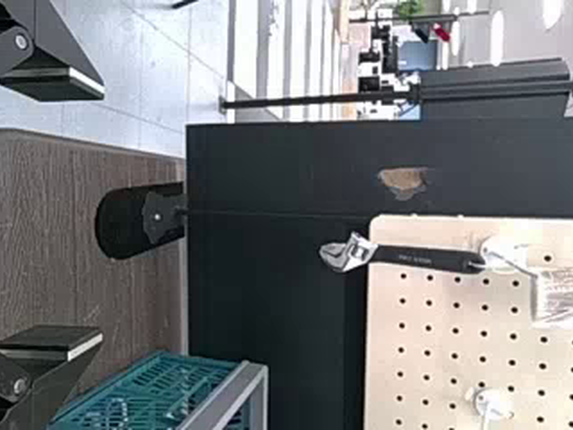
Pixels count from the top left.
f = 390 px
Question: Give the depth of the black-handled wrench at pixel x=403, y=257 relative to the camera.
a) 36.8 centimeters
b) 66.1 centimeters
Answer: a) 36.8 centimeters

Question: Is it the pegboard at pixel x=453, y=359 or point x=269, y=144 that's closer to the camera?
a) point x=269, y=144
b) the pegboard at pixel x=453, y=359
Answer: b) the pegboard at pixel x=453, y=359

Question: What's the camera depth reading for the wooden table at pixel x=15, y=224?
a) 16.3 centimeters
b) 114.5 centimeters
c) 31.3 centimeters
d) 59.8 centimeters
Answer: c) 31.3 centimeters

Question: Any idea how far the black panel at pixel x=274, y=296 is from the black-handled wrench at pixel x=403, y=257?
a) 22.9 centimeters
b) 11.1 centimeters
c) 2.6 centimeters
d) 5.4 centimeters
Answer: a) 22.9 centimeters

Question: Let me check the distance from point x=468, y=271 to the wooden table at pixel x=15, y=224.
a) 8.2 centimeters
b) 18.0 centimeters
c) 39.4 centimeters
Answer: c) 39.4 centimeters

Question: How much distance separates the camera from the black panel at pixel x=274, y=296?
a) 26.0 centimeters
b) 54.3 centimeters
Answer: b) 54.3 centimeters

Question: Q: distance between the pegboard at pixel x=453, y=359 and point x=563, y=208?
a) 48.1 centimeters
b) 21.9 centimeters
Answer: b) 21.9 centimeters

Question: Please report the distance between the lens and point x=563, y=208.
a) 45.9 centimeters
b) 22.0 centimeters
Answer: a) 45.9 centimeters

